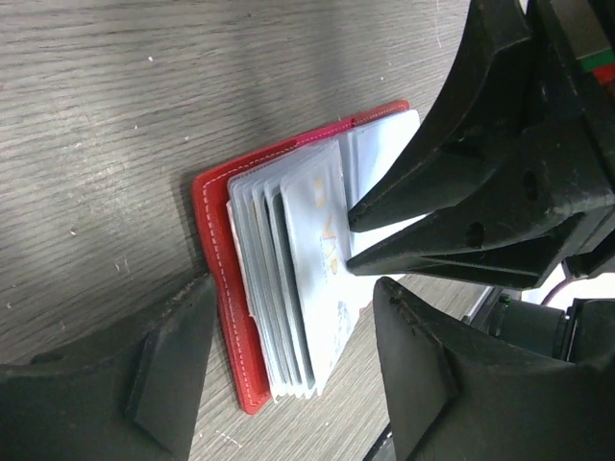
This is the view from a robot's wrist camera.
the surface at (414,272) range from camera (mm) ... 187
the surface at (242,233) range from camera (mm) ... 146
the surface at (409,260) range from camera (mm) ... 176
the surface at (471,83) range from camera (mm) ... 126
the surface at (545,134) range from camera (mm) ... 97
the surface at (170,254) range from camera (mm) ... 137
